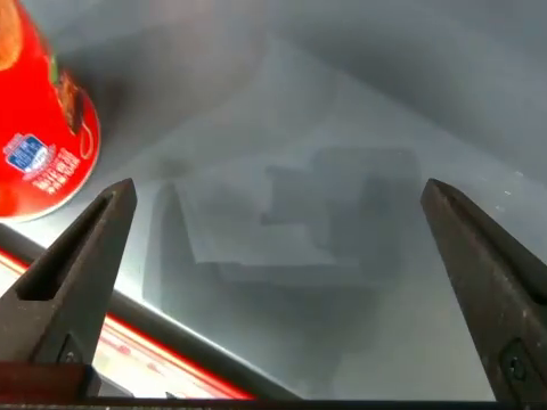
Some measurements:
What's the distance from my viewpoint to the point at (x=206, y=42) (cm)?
17.4 cm
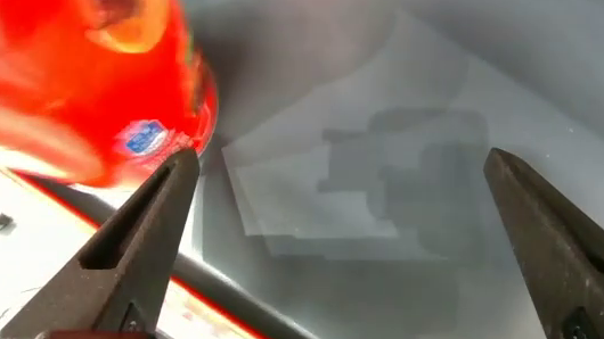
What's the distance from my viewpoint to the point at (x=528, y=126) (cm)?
16.0 cm
